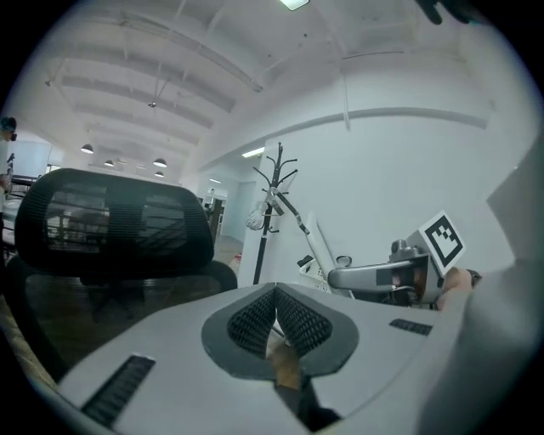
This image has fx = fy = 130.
Which lies at the greater depth: pixel [292, 274] or pixel [365, 211]?
pixel [292, 274]
Find the distance between pixel [388, 186] and the coat stand at pixel [274, 183]. In cm, please. Round it.
79
What is the depth value of pixel [310, 104]? In cm, please. Round it.
103
Please estimate how far pixel [365, 211] lies from pixel [168, 144]. In cm, please. Round it.
638
Say the depth of the coat stand at pixel [274, 183]. In cm, please. Round it.
98
Camera distance of pixel [265, 281]? In cm, please. Round it.
122
